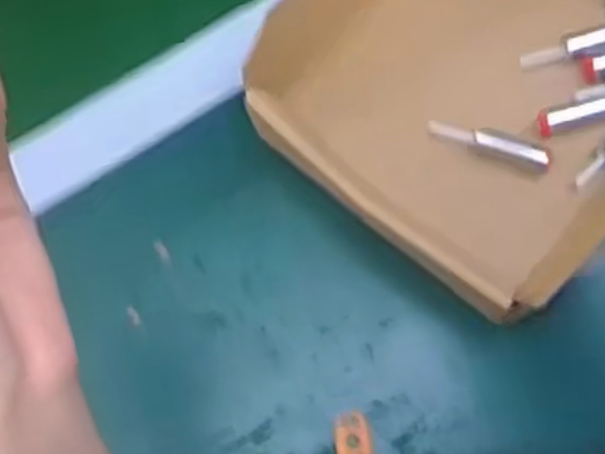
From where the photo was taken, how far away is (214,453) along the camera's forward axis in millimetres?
503

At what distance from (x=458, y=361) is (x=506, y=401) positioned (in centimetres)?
3.1

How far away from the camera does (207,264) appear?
0.526 m

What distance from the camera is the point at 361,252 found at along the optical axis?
20.74 inches

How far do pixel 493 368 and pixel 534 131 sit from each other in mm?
135

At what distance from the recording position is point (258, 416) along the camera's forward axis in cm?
50.8

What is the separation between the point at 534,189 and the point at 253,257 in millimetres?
159

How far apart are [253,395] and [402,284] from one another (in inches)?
3.94

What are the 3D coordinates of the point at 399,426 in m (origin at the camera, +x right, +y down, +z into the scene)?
(0.050, 0.104, 0.500)

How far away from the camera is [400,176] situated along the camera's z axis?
1.772ft

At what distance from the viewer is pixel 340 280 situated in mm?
524

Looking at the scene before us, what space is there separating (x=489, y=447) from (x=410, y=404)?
1.79 inches

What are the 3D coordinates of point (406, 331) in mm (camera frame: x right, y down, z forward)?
(56, 56, 517)

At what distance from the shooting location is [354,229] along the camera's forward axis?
529 millimetres

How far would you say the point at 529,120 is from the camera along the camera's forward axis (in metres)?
0.539

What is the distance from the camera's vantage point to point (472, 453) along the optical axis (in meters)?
0.496

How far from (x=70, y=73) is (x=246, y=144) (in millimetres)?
516

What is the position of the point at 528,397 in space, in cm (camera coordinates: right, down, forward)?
(11.8, 8.9, 50.4)
